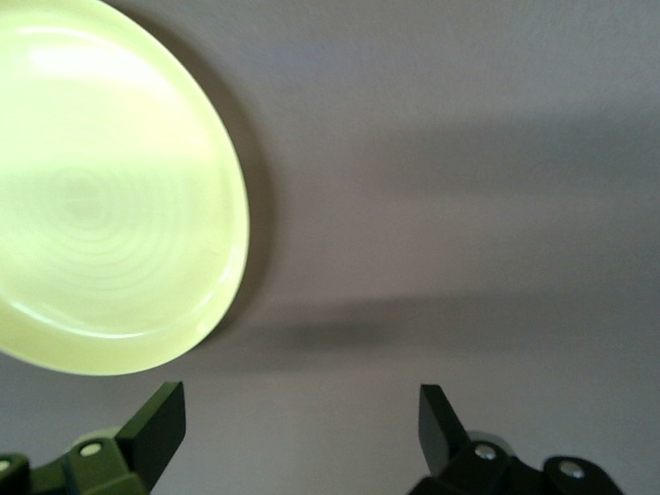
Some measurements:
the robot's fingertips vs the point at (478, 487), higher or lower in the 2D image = higher
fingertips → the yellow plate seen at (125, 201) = 128 mm
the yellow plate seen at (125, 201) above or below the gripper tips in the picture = above
